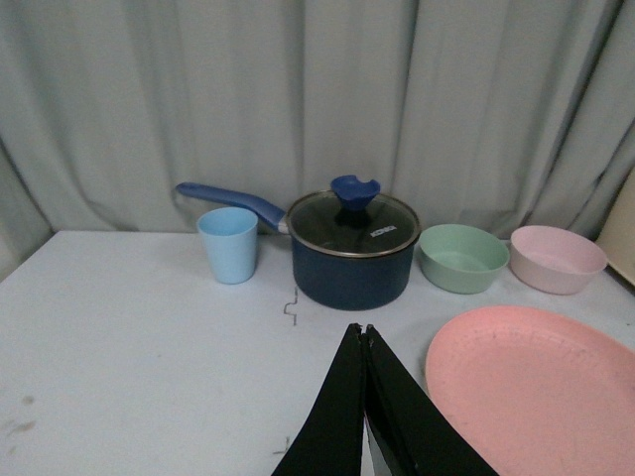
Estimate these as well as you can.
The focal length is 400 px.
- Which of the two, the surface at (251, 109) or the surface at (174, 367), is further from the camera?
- Of the surface at (251, 109) and the surface at (174, 367), the more remote from the camera is the surface at (251, 109).
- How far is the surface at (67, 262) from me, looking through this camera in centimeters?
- In camera coordinates, the surface at (67, 262) has a depth of 57.0 centimeters.
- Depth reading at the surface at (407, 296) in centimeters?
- The estimated depth of the surface at (407, 296) from the camera is 52.0 centimeters.
